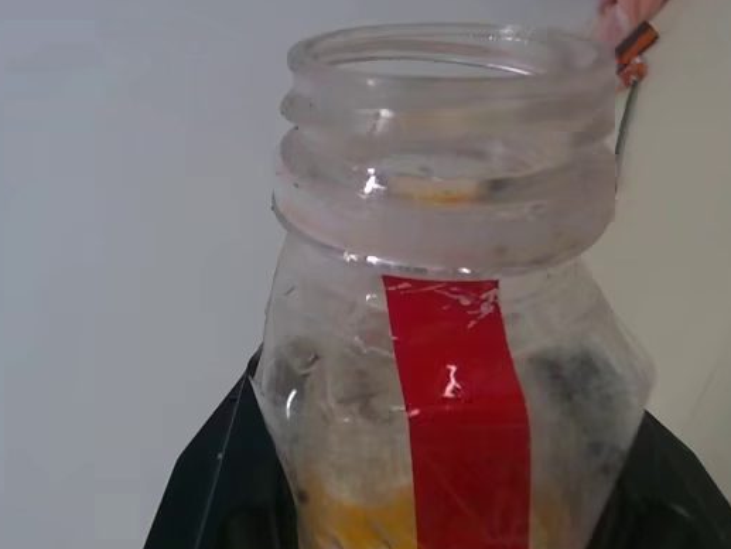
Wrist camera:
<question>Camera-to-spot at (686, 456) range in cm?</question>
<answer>Approx. 6.8 cm</answer>
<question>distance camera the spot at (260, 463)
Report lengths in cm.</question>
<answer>Approx. 6.3 cm</answer>
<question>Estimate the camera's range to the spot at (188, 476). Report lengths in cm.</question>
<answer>Approx. 6.2 cm</answer>
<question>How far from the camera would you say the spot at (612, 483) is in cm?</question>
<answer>Approx. 6.4 cm</answer>
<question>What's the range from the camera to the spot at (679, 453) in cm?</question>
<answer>Approx. 6.8 cm</answer>
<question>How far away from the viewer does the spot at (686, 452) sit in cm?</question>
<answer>Approx. 6.9 cm</answer>
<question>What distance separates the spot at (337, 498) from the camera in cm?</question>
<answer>Approx. 6.4 cm</answer>
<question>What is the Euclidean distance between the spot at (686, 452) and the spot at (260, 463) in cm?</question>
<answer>Approx. 5.3 cm</answer>
